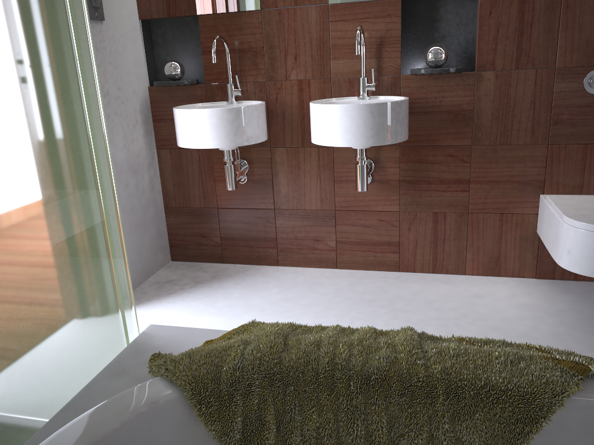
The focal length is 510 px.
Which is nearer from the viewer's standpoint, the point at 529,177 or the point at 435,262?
the point at 529,177

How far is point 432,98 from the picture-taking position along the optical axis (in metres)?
2.29

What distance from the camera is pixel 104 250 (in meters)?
1.07

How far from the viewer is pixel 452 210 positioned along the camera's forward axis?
7.94 feet

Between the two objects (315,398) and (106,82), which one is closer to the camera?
(315,398)

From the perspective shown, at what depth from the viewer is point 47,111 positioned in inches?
35.7

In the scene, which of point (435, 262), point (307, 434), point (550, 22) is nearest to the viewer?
point (307, 434)

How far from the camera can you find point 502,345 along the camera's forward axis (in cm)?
101

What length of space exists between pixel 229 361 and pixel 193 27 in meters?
2.09

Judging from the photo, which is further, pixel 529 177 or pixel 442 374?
pixel 529 177

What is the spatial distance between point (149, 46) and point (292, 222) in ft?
3.79

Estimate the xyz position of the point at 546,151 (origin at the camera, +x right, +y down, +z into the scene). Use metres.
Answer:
(1.09, -0.31, 2.24)

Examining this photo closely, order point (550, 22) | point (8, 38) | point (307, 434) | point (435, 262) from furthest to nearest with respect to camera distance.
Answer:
point (435, 262), point (550, 22), point (307, 434), point (8, 38)

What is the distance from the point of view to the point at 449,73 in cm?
225

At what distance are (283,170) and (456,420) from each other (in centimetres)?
183

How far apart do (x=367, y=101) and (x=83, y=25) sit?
1.50 m

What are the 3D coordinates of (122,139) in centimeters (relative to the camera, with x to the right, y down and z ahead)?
(-82, -39, 241)

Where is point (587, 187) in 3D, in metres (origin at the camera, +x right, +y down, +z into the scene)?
(1.27, -0.15, 2.24)

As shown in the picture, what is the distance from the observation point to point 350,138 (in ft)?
6.64

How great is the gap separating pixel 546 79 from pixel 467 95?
12.4 inches

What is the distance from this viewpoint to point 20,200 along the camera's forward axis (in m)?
0.85

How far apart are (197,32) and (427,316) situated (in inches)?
69.2

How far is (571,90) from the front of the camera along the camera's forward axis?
7.04ft
